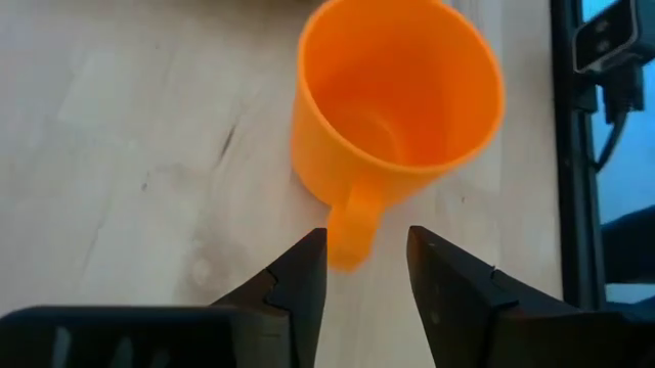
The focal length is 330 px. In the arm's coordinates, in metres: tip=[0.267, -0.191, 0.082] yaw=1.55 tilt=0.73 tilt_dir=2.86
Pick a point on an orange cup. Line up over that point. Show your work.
Orange cup: at (394, 97)
Going straight down, the gripper lands at: (354, 249)
Gap right in the image ≈ 0.036 m
Gap up in the image ≈ 0.094 m
Image right, in the arm's axes = (cos(yaw), sin(yaw)) = (cos(1.55), sin(1.55)) = (0.021, 1.000)
Image up, in the arm's axes = (-sin(yaw), cos(yaw)) = (-1.000, 0.021)
Move = gap right × image right + gap up × image up = 0.036 × (0.021, 1.000) + 0.094 × (-1.000, 0.021) = (-0.093, 0.038) m
Goal = tip + move = (0.267, -0.191) + (-0.093, 0.038) = (0.174, -0.153) m
Distance to move = √((-0.093)² + 0.038²) = 0.100 m
Lined up before moving (within 0.02 m)? 0.100 ≥ 0.02, so no
